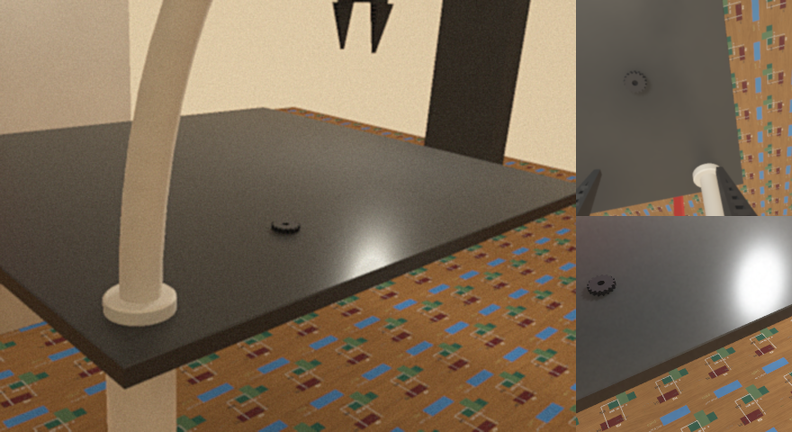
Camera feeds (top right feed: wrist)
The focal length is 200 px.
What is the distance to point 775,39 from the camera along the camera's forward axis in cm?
129.4

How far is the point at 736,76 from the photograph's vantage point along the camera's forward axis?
1410 mm

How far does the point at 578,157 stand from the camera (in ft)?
1.738

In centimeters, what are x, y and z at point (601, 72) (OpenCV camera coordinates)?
(-17.7, -7.7, 40.5)

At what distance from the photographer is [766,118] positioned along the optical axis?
164.3 centimetres

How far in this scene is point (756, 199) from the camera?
225.8 cm

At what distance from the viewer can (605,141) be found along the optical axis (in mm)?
509

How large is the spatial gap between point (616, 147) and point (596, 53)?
0.259 meters

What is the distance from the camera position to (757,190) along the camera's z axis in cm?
217.4

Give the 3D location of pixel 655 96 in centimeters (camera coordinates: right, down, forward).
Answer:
(-6.7, -2.8, 44.8)

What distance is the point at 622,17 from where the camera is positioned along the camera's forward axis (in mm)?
353

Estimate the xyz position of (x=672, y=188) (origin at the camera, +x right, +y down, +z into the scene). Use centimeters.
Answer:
(-4.2, 26.0, 63.8)

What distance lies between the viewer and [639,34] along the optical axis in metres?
0.371
